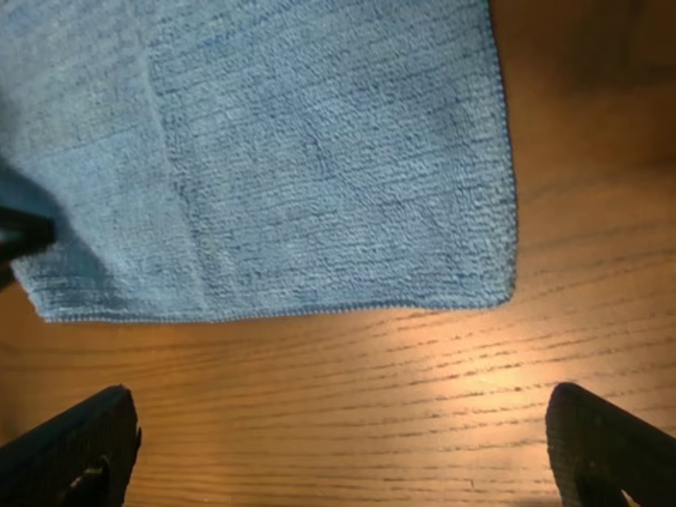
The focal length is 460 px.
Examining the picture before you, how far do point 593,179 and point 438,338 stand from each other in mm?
80

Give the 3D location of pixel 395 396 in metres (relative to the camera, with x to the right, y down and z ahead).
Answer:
(0.025, 0.062, 0.198)

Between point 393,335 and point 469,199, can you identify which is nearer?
point 469,199

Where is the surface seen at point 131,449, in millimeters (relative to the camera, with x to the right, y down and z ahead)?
(-43, 41, 94)

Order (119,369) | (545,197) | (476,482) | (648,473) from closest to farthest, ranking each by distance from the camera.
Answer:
(648,473)
(545,197)
(476,482)
(119,369)

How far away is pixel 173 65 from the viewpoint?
8.01 inches

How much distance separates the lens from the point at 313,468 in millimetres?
229

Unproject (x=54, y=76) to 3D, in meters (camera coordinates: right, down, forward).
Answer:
(-0.150, -0.093, 0.238)

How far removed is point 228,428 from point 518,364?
0.160 metres

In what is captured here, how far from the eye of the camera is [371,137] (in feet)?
0.568

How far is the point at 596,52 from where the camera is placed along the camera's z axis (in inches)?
5.35

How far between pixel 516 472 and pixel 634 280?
0.089m

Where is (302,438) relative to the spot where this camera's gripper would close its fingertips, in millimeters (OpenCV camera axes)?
(-17, 58, 133)

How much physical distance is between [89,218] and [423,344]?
0.195m

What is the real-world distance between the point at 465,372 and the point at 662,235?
0.083 m

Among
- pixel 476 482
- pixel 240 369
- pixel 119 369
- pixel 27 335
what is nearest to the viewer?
pixel 476 482

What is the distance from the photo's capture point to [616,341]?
154mm

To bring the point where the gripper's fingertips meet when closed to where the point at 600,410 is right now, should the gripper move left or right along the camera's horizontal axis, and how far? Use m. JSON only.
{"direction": "right", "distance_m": 0.046}

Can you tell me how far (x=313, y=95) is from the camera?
0.179m

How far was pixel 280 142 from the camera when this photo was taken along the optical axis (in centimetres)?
19.1

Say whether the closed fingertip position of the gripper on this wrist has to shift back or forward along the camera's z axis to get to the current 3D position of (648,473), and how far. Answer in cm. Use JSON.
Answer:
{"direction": "back", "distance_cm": 2.9}

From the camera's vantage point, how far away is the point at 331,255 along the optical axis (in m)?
0.194

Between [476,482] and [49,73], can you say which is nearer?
[476,482]

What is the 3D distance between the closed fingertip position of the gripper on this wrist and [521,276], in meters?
0.098

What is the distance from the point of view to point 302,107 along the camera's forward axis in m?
0.182

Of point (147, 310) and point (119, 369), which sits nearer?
point (147, 310)

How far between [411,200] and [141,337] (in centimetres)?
18.0
